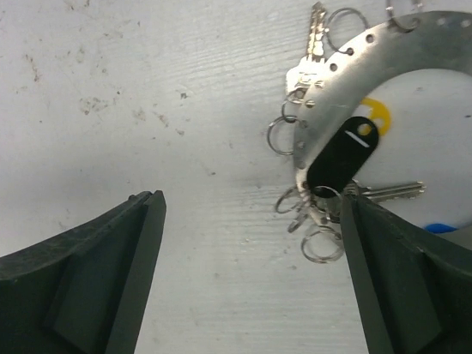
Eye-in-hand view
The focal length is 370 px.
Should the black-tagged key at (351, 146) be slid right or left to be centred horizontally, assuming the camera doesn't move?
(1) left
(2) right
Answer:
(1)
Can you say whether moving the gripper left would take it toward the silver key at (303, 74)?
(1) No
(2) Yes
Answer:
(1)
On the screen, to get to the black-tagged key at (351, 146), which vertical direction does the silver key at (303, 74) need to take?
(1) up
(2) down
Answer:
(2)
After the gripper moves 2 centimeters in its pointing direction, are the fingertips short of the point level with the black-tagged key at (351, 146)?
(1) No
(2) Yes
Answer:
(2)
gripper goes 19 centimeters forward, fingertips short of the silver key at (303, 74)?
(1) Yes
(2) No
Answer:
(2)
